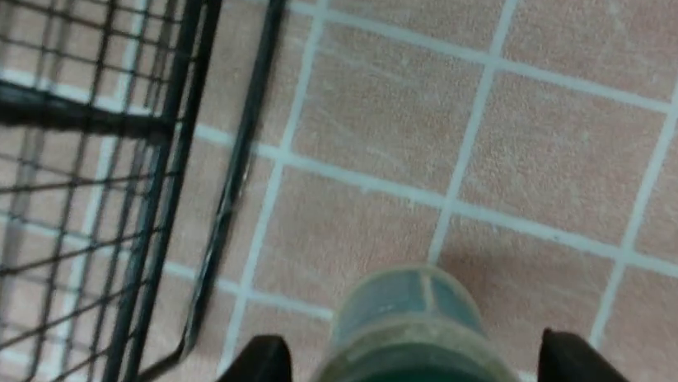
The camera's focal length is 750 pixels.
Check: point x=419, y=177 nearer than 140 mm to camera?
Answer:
Nope
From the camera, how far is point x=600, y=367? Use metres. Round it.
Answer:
About 0.10 m
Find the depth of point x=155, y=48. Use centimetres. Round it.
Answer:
About 21 cm
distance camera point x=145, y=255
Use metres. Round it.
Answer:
About 0.17 m
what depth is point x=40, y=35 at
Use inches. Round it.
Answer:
About 8 in
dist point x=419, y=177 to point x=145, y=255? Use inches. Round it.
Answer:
About 3 in
